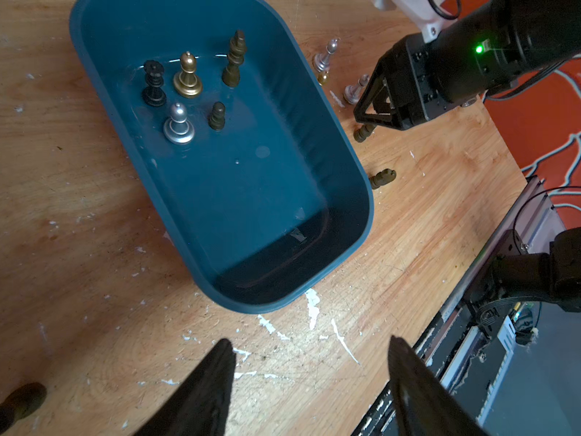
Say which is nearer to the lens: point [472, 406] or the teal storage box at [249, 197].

teal storage box at [249, 197]

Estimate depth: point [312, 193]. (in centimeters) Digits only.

27.3

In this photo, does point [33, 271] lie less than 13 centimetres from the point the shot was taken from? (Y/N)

N

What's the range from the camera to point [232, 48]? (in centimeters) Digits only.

22.3

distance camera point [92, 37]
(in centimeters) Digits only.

17.5

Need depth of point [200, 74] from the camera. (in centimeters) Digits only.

25.3

